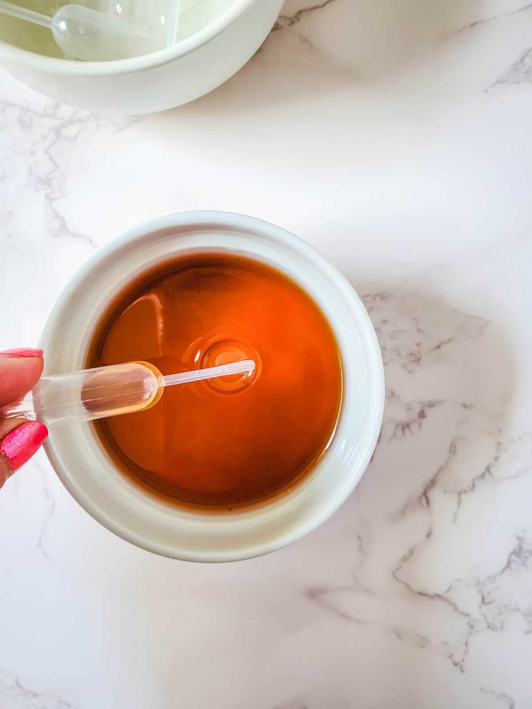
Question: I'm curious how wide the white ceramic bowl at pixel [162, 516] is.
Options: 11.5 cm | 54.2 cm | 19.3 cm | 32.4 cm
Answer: 11.5 cm

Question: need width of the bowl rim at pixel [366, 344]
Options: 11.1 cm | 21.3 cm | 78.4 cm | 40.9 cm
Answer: 11.1 cm

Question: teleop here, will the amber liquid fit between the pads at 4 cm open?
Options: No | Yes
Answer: No

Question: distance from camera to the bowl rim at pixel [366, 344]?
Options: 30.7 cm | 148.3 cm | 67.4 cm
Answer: 30.7 cm

